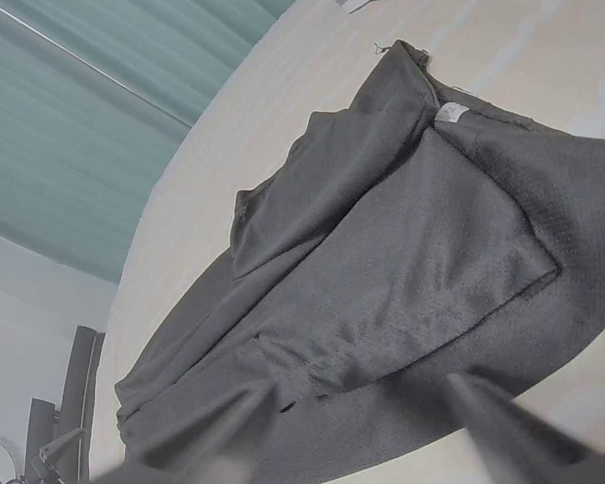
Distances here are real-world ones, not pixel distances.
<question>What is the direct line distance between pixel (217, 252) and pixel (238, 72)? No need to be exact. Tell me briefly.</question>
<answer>Straight line: 88 centimeters.</answer>
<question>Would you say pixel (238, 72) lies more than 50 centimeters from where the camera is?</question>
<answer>yes</answer>
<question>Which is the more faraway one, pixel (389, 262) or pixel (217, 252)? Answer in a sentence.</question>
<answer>The farther one is pixel (217, 252).</answer>
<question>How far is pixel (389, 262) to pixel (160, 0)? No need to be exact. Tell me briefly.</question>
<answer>About 179 centimeters.</answer>
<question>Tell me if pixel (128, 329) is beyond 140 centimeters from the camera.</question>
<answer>no</answer>
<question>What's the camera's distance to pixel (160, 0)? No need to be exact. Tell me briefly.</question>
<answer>Around 115 centimeters.</answer>
